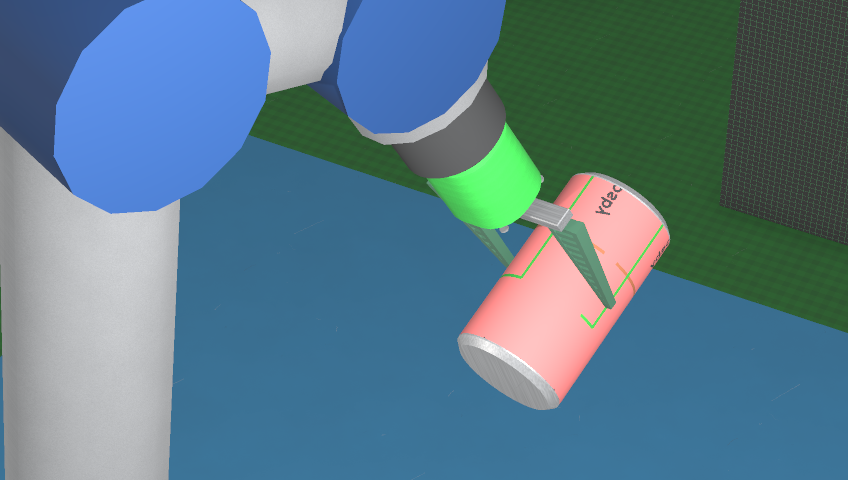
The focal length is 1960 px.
1. What's the distance to the can at (555, 298) from the camera position?
104.7 centimeters.
2. How far away does the point at (8, 390) sit from the point where this was shot?
85.3 centimeters.
3. Estimate the camera's range to the point at (430, 82).
90.0 centimeters.
